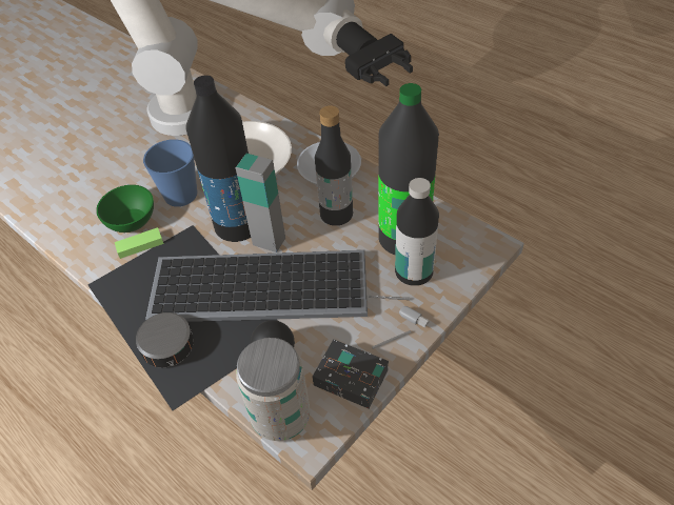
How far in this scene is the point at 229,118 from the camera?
100.3 cm

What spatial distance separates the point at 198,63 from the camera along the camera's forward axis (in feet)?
8.665

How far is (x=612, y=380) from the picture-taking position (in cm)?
167.8

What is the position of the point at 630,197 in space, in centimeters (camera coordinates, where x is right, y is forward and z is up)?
(88.4, 206.5, 16.7)

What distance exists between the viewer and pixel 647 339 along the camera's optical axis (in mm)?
1748

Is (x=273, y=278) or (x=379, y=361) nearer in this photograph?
(x=379, y=361)

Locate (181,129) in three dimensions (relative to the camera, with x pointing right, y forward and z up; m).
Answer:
(-0.320, 1.360, 0.253)

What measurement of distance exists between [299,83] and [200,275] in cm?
156.0

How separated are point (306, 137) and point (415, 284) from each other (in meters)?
0.426

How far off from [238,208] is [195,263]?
12.0 cm

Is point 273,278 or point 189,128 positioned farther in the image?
point 273,278

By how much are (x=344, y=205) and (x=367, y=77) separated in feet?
0.985

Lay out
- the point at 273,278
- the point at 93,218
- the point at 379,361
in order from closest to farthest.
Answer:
the point at 379,361 < the point at 273,278 < the point at 93,218

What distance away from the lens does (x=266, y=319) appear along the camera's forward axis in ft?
3.504

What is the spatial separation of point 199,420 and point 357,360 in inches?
31.94

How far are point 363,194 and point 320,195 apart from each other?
119mm

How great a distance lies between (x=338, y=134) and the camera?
1058mm

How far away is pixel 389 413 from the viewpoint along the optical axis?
1645 mm

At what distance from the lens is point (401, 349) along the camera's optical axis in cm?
102.5

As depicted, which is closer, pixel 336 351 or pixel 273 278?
pixel 336 351

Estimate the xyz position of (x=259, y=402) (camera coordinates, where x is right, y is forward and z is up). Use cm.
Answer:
(-9.9, 84.5, -19.1)

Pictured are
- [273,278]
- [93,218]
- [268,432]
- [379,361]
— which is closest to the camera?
[268,432]

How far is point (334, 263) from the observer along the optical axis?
3.661ft
